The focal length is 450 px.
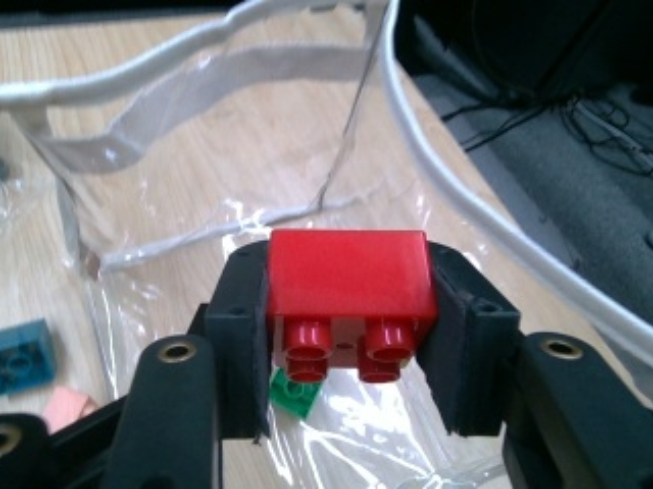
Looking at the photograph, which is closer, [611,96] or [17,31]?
[17,31]

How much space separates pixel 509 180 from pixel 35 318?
1.396 m

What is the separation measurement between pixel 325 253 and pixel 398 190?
347mm

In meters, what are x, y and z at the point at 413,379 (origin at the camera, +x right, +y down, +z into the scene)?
(0.064, 0.100, 0.331)

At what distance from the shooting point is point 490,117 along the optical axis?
5.133 feet

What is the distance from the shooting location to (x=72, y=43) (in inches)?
16.82

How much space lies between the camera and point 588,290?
138mm

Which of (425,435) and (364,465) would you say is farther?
(425,435)

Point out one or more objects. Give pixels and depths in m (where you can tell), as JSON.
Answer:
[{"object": "green brick", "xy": [296, 392]}, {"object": "red brick", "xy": [349, 280], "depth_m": 0.088}]

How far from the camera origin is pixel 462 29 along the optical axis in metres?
1.506

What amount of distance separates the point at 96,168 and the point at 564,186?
155.6 centimetres

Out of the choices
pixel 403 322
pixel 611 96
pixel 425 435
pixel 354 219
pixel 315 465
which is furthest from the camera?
pixel 611 96

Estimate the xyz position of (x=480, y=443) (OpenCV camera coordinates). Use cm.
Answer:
(10.9, 14.1, 31.9)

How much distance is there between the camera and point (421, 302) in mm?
86

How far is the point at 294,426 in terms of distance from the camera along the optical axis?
0.295m

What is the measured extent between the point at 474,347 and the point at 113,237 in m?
0.321

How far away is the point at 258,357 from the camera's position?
7.4 centimetres

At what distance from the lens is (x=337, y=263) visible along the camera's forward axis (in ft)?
0.293
